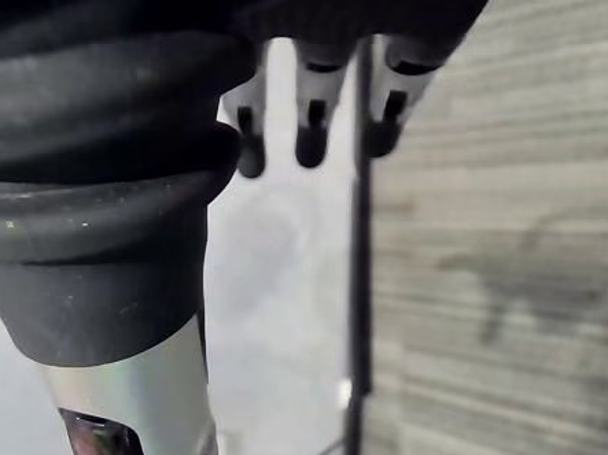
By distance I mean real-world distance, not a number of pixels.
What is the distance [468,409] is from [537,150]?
0.349 m

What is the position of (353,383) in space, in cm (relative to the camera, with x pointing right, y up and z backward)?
(7.4, -23.6, -64.5)

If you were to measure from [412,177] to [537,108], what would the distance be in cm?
17.5

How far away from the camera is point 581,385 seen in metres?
0.505

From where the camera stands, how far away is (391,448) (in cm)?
64.0

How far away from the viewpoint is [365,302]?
654 millimetres

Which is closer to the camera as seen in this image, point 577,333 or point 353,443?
point 577,333

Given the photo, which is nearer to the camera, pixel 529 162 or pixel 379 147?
pixel 379 147

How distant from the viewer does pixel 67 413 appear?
0.219 ft

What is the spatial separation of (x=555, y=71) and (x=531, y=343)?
333 millimetres

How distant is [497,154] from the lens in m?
0.552

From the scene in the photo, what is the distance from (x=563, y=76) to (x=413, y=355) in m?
0.413

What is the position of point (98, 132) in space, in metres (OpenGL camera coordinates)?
(-0.022, 0.010, -0.044)

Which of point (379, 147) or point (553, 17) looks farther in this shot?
point (553, 17)

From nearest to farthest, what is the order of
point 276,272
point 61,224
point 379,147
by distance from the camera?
point 61,224 < point 379,147 < point 276,272

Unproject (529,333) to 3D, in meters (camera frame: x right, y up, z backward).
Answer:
(0.277, -0.131, -0.535)

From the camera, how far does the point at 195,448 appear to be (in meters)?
0.081

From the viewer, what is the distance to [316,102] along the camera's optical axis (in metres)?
0.139

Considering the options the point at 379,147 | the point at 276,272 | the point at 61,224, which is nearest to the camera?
the point at 61,224

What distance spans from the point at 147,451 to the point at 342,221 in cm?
54.5

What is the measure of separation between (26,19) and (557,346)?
1.980 ft

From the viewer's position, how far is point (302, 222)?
0.524 meters

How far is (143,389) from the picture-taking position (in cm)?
6.5
